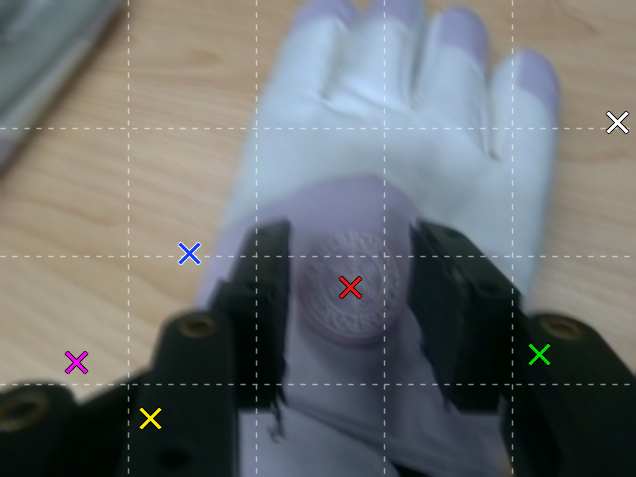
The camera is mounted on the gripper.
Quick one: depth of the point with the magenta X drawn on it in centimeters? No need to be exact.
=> 16
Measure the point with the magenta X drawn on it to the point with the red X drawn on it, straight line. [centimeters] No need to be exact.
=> 12
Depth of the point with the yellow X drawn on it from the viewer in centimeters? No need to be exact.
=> 5
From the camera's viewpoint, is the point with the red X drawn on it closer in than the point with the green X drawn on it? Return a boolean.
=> False
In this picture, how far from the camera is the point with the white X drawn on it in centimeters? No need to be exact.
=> 17
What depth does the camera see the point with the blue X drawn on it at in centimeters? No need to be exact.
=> 17
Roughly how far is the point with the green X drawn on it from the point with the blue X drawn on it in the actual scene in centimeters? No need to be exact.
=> 14
